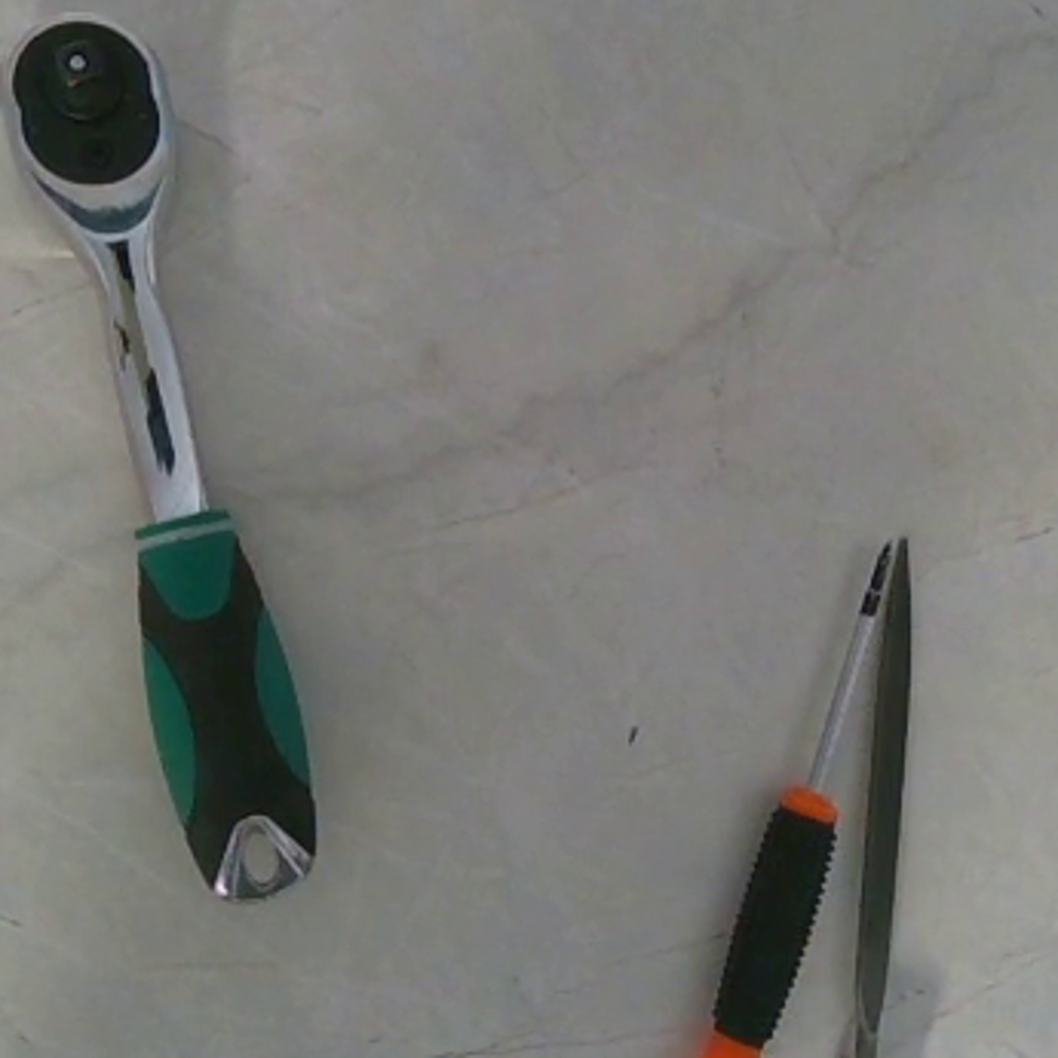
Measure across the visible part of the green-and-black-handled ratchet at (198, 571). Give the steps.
True span ≈ 15.1 cm
Opposite edges: (65, 20), (276, 891)
Span in pixels = √((276 − 65)² + (891 − 20)²) = 896 px
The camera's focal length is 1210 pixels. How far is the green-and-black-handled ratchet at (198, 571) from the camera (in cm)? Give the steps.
Distance from the camera = focal length × true span ÷ span in pixels = 1210 × 15.1 ÷ 896 = 20.4 cm
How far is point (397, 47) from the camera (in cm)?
22.8
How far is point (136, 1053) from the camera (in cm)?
21.0
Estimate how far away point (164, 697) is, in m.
0.200
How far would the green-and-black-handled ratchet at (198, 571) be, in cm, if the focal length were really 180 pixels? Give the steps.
Distance from the camera = focal length × true span ÷ span in pixels = 180 × 15.1 ÷ 896 = 3.0 cm
